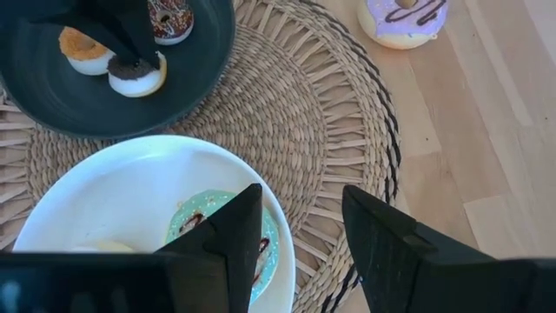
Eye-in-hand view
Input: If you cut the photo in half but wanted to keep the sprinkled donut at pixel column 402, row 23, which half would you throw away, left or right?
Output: Left
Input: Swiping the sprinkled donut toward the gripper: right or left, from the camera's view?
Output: Left
